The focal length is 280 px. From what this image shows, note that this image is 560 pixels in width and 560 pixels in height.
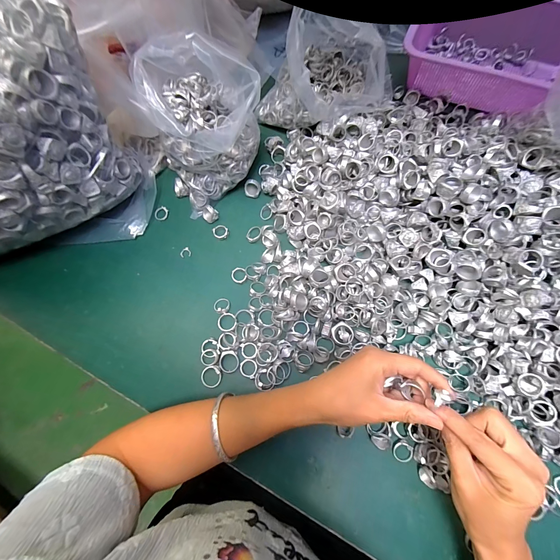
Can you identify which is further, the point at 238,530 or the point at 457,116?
the point at 457,116

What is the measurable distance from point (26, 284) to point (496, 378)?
23.99 inches

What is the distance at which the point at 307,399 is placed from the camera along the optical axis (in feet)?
0.825

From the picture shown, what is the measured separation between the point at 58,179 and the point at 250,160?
23.9cm

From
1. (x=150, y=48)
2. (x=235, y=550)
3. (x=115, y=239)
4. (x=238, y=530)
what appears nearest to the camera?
(x=235, y=550)

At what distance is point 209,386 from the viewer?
0.341 meters

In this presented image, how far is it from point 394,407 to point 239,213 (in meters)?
0.331

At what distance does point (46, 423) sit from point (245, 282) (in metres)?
1.122

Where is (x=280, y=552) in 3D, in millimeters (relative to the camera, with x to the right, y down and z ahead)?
(0, 232, 237)

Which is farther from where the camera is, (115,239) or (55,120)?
(115,239)

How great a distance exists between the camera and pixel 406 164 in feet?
1.268

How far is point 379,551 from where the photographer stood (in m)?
0.283

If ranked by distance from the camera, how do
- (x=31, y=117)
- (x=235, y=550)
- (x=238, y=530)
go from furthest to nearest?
(x=31, y=117) → (x=238, y=530) → (x=235, y=550)

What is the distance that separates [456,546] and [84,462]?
0.368 metres

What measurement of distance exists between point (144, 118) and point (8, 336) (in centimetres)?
122.3

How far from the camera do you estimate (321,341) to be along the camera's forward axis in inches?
14.05

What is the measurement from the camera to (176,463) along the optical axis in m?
0.266

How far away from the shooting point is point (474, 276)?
13.67 inches

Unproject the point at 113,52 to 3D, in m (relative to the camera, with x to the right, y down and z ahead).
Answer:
(-0.243, -0.332, 0.407)

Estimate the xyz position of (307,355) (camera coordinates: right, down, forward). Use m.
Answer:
(0.035, 0.096, 0.351)

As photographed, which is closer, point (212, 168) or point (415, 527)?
point (415, 527)

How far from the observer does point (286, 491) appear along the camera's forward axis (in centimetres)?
30.2

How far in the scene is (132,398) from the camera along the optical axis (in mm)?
343
